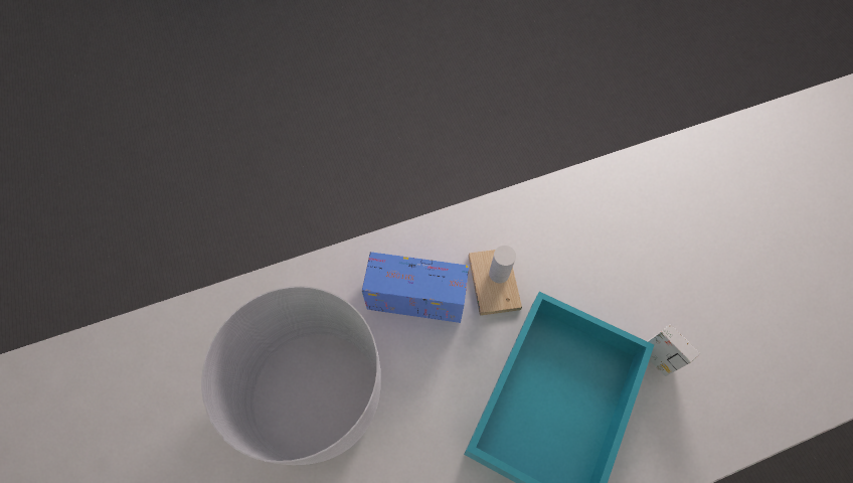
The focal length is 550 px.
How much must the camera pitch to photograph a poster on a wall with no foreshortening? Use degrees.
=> 64
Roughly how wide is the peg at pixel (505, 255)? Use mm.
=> 32
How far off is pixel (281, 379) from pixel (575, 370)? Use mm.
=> 421
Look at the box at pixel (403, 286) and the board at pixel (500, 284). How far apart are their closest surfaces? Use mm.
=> 14
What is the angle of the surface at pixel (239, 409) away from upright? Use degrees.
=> 6
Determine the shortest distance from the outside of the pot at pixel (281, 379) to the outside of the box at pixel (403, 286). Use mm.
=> 46
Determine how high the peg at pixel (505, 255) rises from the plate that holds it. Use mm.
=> 68
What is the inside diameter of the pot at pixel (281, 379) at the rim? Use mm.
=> 197
